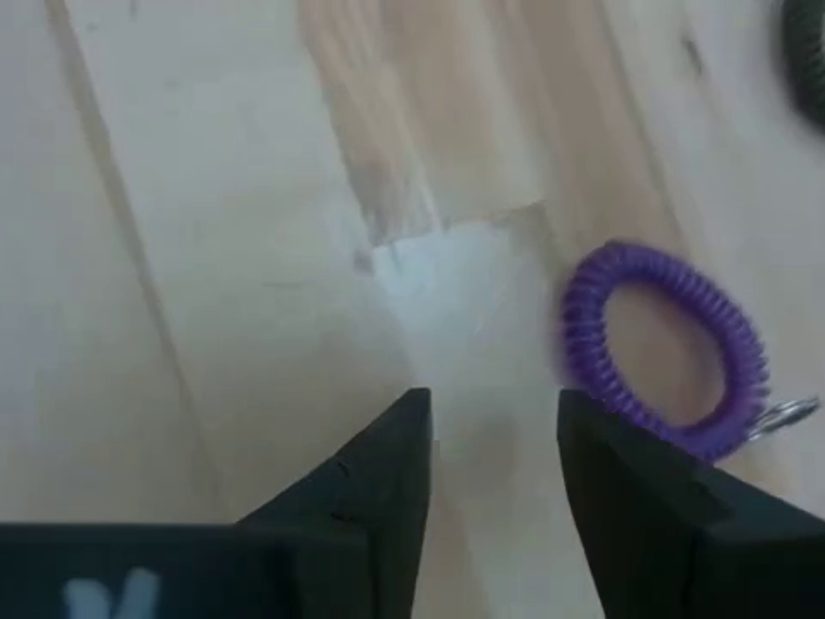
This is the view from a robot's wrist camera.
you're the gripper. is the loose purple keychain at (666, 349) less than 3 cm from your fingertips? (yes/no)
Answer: no
